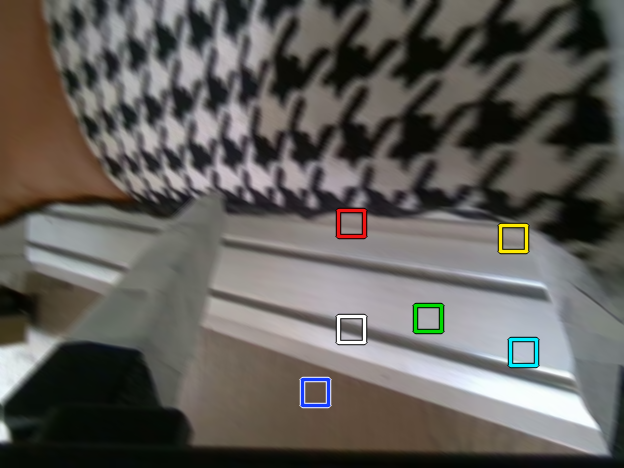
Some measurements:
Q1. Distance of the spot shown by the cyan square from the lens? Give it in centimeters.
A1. 21.2 cm

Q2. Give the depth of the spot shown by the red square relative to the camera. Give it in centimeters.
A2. 26.3 cm

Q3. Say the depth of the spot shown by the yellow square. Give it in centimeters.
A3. 21.1 cm

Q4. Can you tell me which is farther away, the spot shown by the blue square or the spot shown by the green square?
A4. the spot shown by the blue square

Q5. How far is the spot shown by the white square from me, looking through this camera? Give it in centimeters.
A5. 27.1 cm

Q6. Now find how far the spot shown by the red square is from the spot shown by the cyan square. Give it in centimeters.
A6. 12.1 cm

